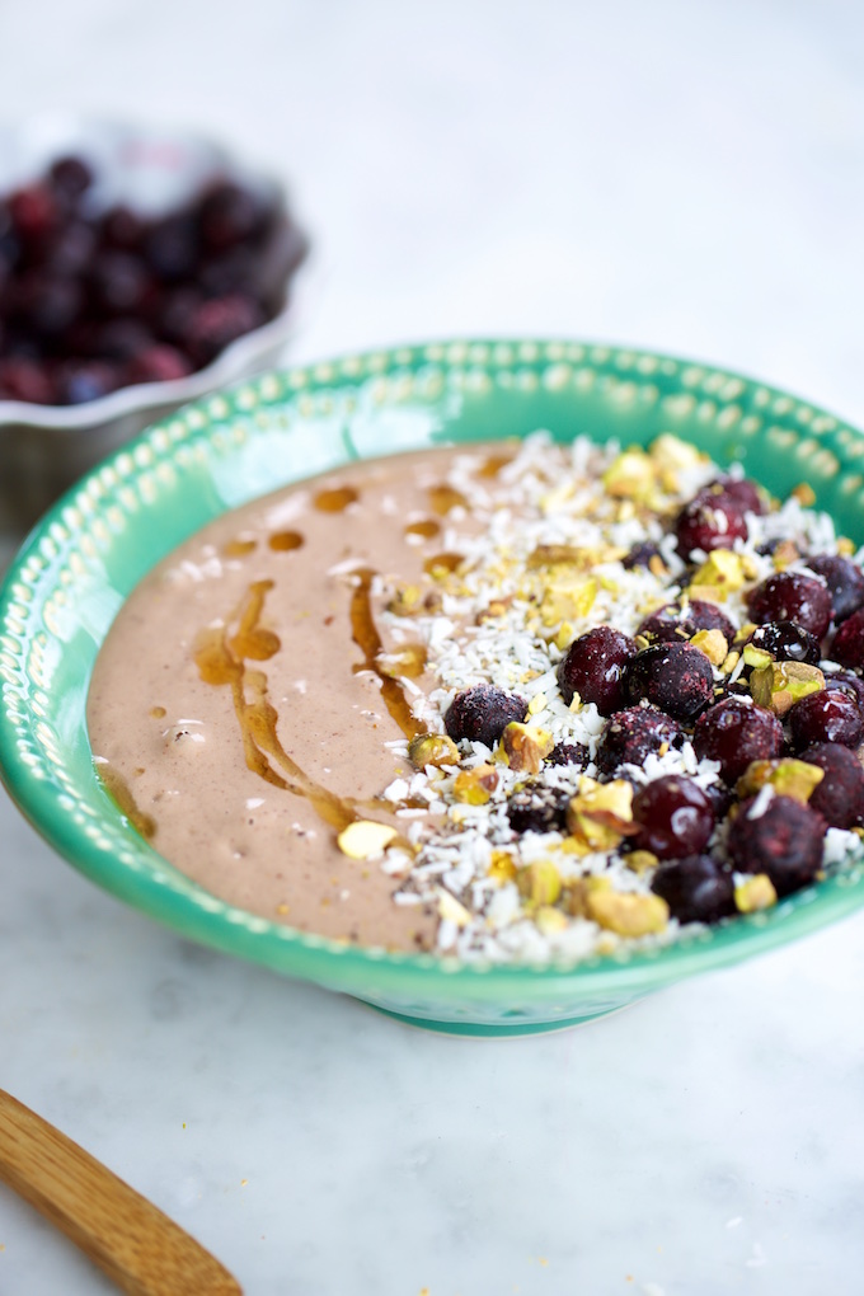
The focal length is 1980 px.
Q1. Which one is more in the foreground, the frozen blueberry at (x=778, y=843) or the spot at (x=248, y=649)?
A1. the frozen blueberry at (x=778, y=843)

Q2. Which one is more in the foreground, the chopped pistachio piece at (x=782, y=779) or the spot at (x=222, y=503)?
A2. the chopped pistachio piece at (x=782, y=779)

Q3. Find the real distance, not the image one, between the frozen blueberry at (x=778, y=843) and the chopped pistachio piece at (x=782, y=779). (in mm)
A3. approx. 14 mm

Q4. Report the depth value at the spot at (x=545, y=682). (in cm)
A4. approx. 33.6 cm

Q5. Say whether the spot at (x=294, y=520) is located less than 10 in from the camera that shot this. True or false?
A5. false

